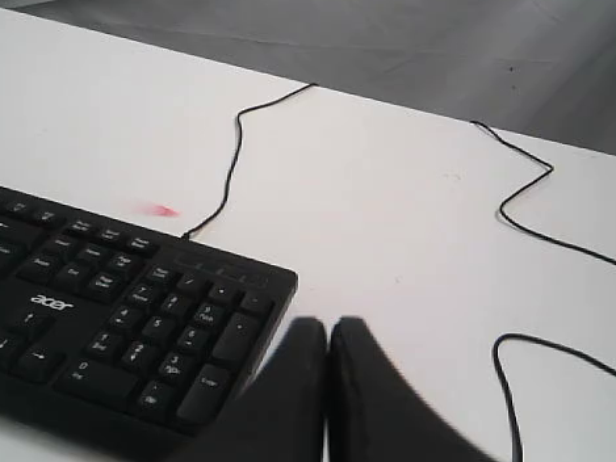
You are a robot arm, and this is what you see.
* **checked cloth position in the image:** Checked cloth not visible
* **3D distance between the keyboard at pixel 84,310 and the spot at pixel 451,248 (mm):** 254
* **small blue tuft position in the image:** Not found
* **est. distance the spot at pixel 95,70 to the spot at pixel 20,411 (mm):** 425
* **which nearer the spot at pixel 612,201 or the spot at pixel 193,331:** spot at pixel 193,331
